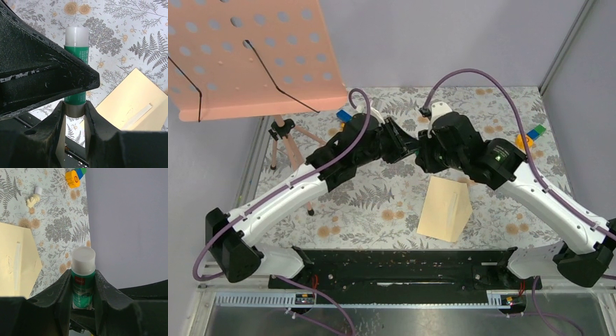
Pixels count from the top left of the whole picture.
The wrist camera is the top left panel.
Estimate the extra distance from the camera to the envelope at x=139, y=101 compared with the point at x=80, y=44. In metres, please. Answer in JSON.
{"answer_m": 0.296}
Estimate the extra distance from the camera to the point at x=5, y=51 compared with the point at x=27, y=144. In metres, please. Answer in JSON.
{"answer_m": 0.049}
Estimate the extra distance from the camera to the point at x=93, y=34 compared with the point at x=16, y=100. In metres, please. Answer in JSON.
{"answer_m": 0.331}
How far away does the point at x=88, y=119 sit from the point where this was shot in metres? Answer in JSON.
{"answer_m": 0.097}
